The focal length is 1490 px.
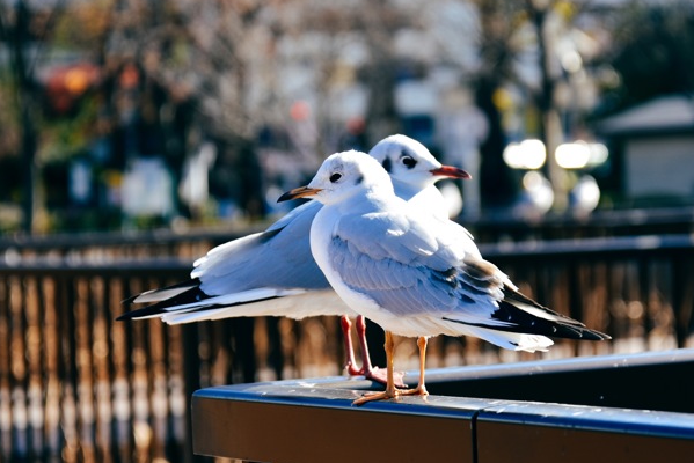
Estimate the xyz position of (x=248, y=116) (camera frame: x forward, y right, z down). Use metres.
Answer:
(35.91, -2.37, -2.78)

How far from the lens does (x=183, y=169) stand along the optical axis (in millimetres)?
37690

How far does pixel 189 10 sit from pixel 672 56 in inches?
474

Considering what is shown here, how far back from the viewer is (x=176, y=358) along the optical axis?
10522mm

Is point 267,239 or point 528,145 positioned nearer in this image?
point 267,239

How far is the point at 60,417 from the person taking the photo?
22.0 feet

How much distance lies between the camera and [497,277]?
2.38 metres

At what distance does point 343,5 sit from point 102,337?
27.4 meters

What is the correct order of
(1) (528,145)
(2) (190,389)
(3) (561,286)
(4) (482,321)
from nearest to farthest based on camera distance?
(4) (482,321), (2) (190,389), (3) (561,286), (1) (528,145)

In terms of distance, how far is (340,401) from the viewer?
2.51 metres

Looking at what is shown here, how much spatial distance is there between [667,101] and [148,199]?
1828 cm

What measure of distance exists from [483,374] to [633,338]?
24.2 ft

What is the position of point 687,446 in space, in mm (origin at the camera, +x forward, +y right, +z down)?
(1926, 440, 278)

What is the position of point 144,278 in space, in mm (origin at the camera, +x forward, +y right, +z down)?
(6048, -817, 188)

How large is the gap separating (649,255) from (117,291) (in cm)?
454

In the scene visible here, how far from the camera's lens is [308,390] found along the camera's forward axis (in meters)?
2.65

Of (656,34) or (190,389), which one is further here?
(656,34)

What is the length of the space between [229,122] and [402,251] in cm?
3314

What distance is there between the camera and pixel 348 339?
3.01 meters

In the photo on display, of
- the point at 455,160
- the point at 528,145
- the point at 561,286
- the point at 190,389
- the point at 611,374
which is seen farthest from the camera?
the point at 528,145

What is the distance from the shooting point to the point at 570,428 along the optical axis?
208 centimetres

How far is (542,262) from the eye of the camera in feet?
22.6

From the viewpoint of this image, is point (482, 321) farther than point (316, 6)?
No
